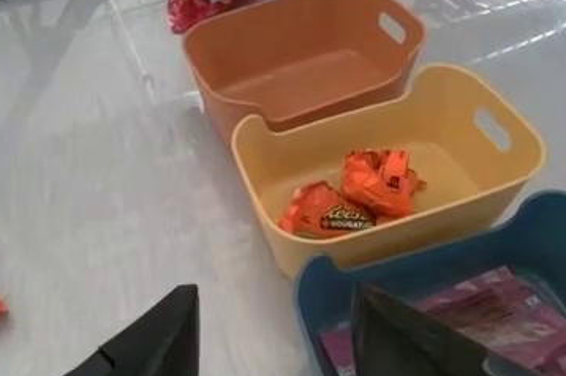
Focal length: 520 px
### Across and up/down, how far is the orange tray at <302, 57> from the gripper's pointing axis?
right: 0.043 m, then up: 0.036 m

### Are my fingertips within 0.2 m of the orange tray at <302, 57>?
no

